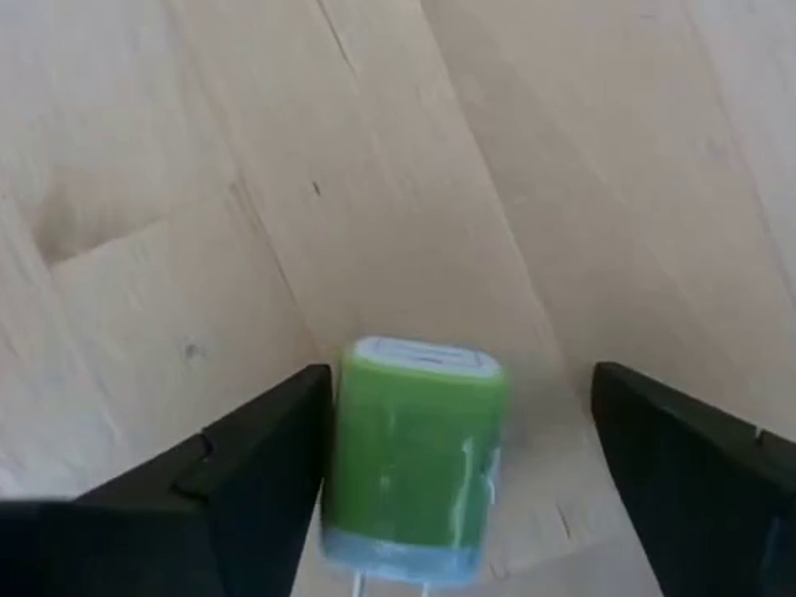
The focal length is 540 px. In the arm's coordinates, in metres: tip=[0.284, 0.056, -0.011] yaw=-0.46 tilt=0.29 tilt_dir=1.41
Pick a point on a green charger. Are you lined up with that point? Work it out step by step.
Green charger: at (408, 495)
Going straight down, the gripper lands at: (470, 386)
Offset right in the image ≈ -0.010 m
Offset up in the image ≈ -0.011 m
Image right, in the arm's axes = (cos(yaw), sin(yaw)) = (cos(-0.46), sin(-0.46)) = (0.896, -0.444)
Image up, in the arm's axes = (-sin(yaw), cos(yaw)) = (0.444, 0.896)
Move = offset right * image right + offset up * image up = -0.010 * (0.896, -0.444) + (-0.011) * (0.444, 0.896) = (-0.014, -0.005) m
Goal = tip + move = (0.284, 0.056) + (-0.014, -0.005) = (0.270, 0.051) m
Length of the move = sqrt((-0.014)^2 + (-0.005)^2) = 0.015 m
Lined up (within 0.02 m)? 0.015 < 0.02, so yes
